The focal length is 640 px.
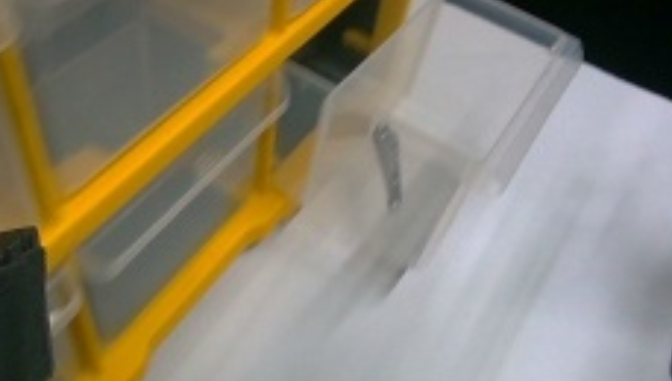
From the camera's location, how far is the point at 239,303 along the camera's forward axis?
311mm

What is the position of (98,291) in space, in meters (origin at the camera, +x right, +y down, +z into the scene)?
(-0.087, 0.037, 0.226)

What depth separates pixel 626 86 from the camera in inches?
19.15

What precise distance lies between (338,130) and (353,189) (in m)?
0.039

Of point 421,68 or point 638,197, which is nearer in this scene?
point 421,68

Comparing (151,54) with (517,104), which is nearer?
(151,54)

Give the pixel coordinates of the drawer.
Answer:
[444, 130]

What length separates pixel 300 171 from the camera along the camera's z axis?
310mm

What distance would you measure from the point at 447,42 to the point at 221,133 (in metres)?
0.169

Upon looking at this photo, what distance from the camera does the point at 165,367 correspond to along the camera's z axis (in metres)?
0.282

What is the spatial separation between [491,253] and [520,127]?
0.106 metres

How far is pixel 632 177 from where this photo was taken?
1.378ft

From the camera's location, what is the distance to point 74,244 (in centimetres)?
18.6

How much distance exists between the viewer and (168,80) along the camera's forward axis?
0.680 feet

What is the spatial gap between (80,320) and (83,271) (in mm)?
35

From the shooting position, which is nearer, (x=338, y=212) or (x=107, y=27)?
(x=107, y=27)

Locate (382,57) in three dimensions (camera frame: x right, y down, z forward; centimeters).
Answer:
(2.2, -6.3, 31.0)

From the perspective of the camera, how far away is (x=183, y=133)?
21.8 cm
